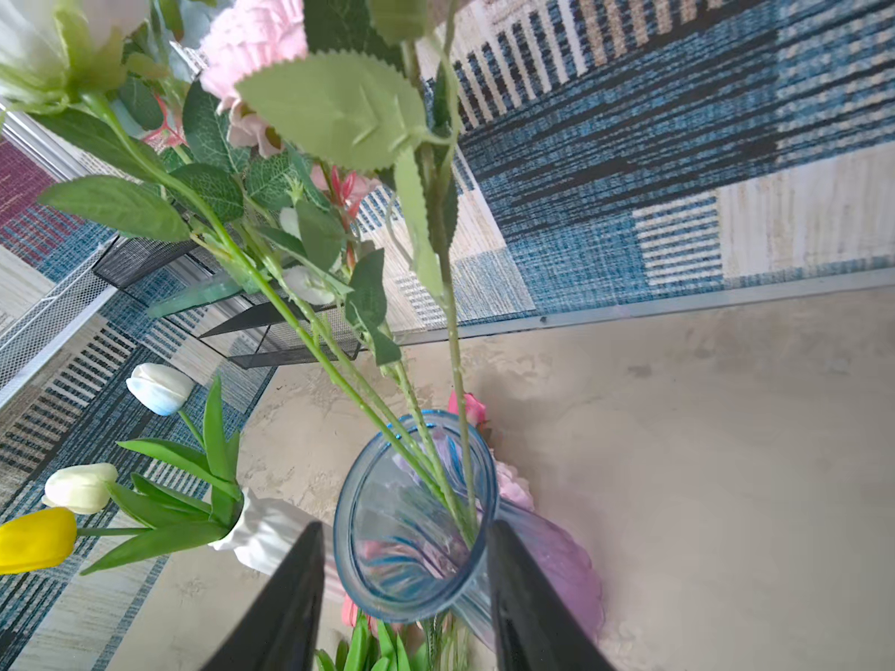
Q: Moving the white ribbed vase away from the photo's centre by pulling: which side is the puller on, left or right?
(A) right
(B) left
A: (B)
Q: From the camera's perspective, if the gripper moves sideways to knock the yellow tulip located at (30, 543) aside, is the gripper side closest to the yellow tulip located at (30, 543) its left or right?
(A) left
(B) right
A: (A)
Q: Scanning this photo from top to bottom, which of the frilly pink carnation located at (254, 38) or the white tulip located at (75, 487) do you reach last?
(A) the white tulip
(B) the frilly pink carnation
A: (A)
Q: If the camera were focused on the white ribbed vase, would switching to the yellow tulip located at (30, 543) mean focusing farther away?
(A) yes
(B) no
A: (B)
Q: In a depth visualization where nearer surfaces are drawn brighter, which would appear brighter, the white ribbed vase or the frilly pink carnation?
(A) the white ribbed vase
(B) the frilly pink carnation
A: (B)
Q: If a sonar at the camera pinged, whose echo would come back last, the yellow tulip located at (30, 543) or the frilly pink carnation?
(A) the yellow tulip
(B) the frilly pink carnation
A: (A)
